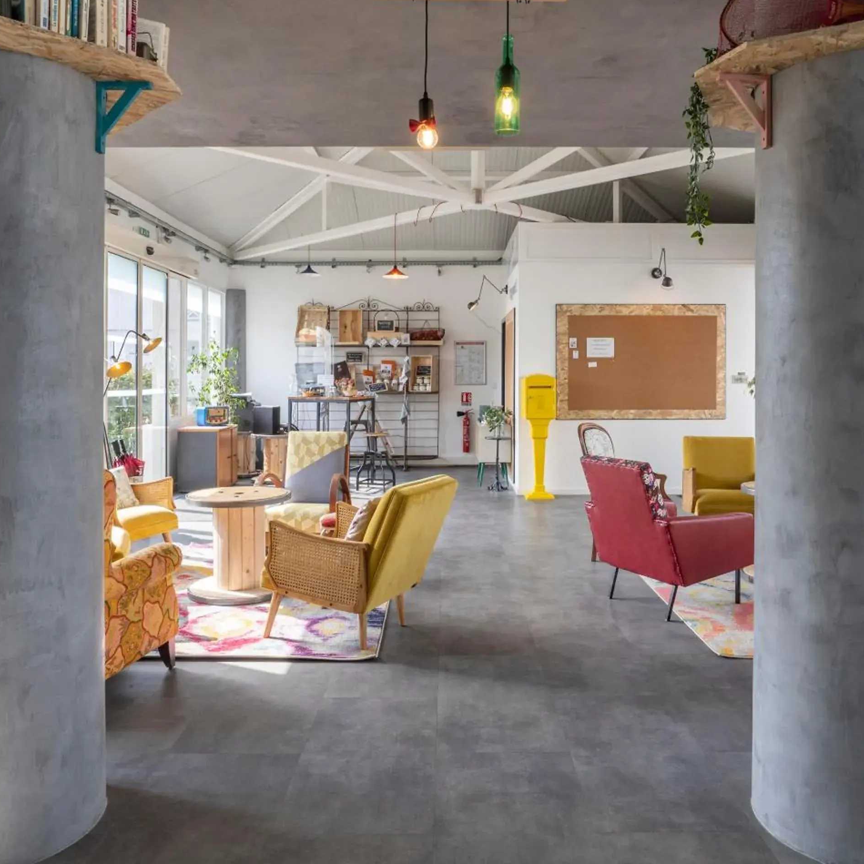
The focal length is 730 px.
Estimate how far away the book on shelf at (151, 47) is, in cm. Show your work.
Endpoints: (138, 17), (165, 70)
Actual span: about 18.7 cm
Span in pixels = sqrt((165 - 138)^2 + (70 - 17)^2) = 59 px
Depth = focal length * actual span / span in pixels = 730 * 18.7 / 59 = 231.4 cm
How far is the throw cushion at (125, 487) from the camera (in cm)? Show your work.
Endpoints: (118, 465), (128, 507)
Actual span: about 32.6 cm
Span in pixels = sqrt((128 - 118)^2 + (507 - 465)^2) = 43 px
Depth = focal length * actual span / span in pixels = 730 * 32.6 / 43 = 553.4 cm
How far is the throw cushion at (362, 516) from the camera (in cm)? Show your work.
Endpoints: (372, 498), (352, 541)
Actual span: about 24.5 cm
Span in pixels = sqrt((372 - 352)^2 + (541 - 498)^2) = 47 px
Depth = focal length * actual span / span in pixels = 730 * 24.5 / 47 = 380.5 cm
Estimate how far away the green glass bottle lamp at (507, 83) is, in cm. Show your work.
Endpoints: (507, 31), (507, 135)
Actual span: about 39.7 cm
Span in pixels = 135 - 31 = 104 px
Depth = focal length * actual span / span in pixels = 730 * 39.7 / 104 = 278.7 cm
